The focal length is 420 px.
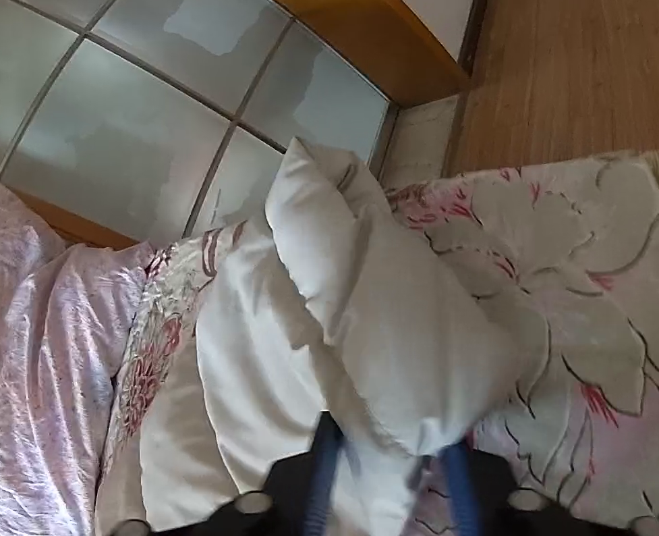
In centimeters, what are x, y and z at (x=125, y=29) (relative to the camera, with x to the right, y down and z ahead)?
(-55.5, -63.7, 87.0)

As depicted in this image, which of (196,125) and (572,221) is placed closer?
(572,221)

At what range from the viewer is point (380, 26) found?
3.789 ft

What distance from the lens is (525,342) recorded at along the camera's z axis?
4.29 inches

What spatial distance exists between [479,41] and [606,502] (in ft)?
5.27

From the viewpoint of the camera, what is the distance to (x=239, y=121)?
1.11m

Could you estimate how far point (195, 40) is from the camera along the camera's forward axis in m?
1.01

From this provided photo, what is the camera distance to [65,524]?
1.159 ft

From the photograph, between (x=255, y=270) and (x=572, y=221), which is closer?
(x=572, y=221)

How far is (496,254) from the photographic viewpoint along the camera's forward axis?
12.7 centimetres

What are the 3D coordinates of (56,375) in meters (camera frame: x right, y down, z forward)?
(-0.310, 0.106, 0.380)

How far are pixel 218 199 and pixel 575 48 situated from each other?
1139 millimetres

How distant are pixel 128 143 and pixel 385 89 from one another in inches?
36.08

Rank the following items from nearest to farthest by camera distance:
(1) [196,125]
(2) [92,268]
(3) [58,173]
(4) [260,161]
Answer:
(2) [92,268] < (3) [58,173] < (1) [196,125] < (4) [260,161]

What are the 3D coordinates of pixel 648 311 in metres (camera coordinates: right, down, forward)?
(0.082, 0.009, 0.084)

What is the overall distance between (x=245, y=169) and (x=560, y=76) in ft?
3.11

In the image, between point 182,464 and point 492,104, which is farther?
point 492,104

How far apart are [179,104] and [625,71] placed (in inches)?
46.88

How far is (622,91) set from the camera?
0.81 m

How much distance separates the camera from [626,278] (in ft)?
0.30

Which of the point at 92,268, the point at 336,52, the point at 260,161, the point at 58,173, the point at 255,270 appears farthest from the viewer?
the point at 336,52

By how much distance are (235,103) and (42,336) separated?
892mm

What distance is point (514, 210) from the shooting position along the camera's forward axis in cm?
12.8
